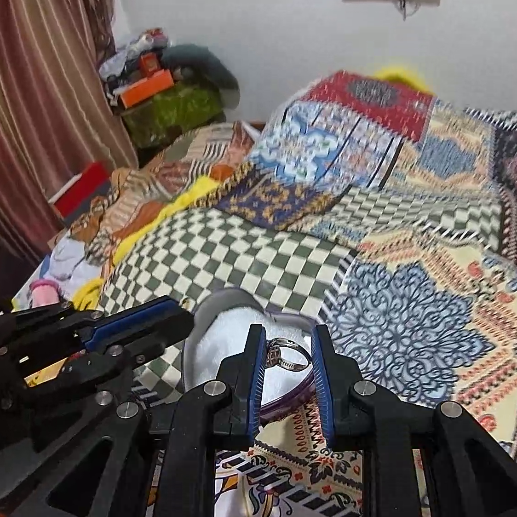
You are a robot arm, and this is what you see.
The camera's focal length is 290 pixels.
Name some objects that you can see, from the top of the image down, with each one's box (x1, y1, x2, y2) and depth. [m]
1. yellow cloth: [374, 66, 432, 93], 0.959 m
2. orange box: [120, 69, 174, 109], 1.083 m
3. red box: [49, 162, 109, 218], 0.905 m
4. yellow cloth: [113, 175, 220, 266], 0.526 m

